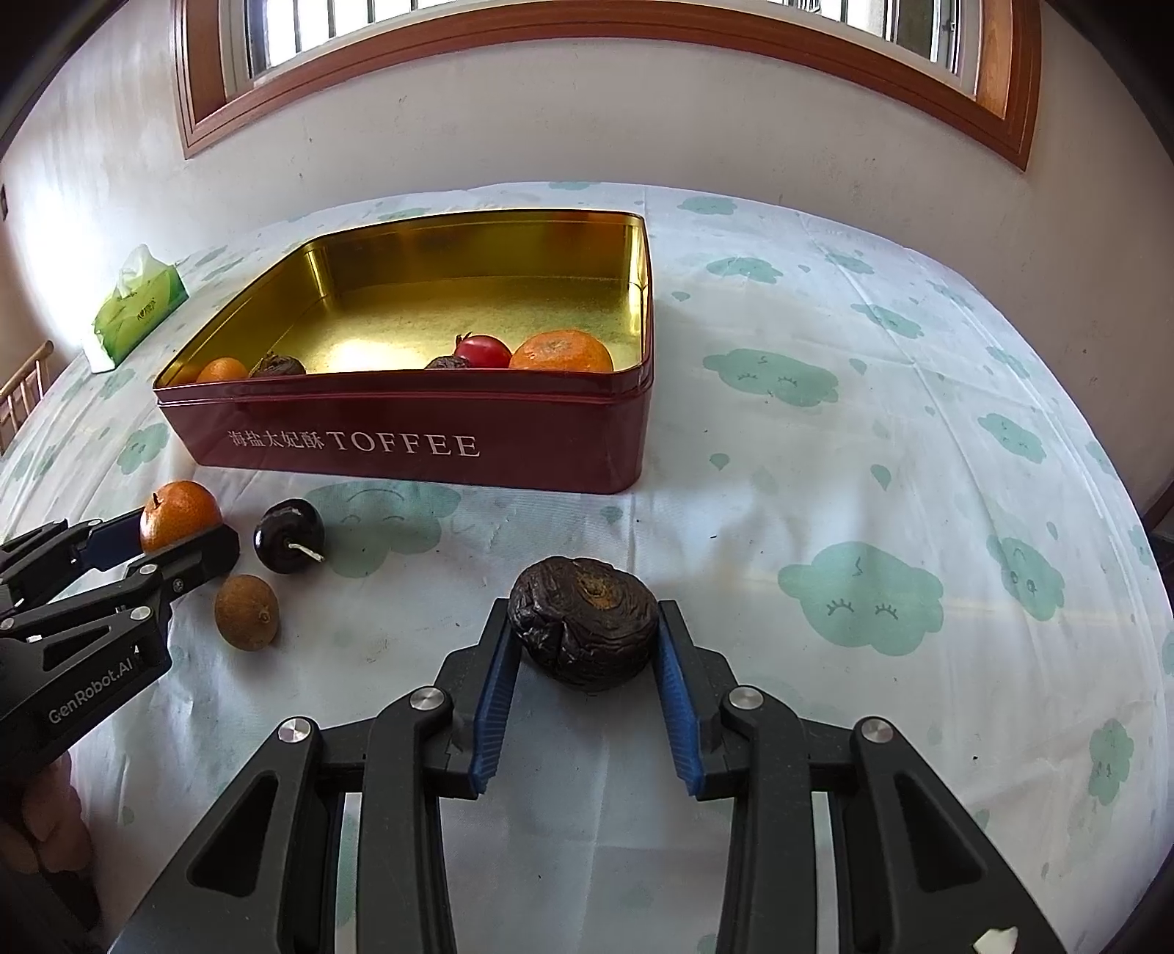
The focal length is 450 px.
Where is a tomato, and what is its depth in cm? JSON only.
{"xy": [478, 349], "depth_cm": 17.6}
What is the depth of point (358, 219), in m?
0.41
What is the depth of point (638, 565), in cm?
14.2
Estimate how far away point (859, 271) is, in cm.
32.7
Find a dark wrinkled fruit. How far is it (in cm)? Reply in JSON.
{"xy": [585, 617], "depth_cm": 10.4}
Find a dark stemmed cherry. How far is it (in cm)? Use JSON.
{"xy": [291, 534], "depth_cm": 12.8}
